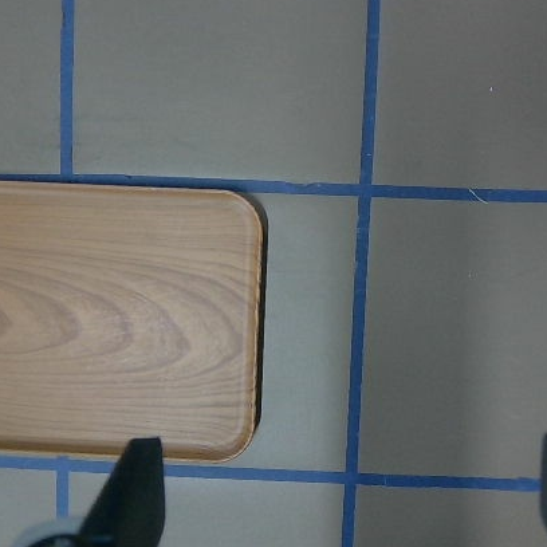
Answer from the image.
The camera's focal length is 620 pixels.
1. Figure out the distance from the fingertips to the brown wooden tray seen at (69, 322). Use a full sentence.
Measured at the fingertips, my distance to the brown wooden tray is 40.8 centimeters.
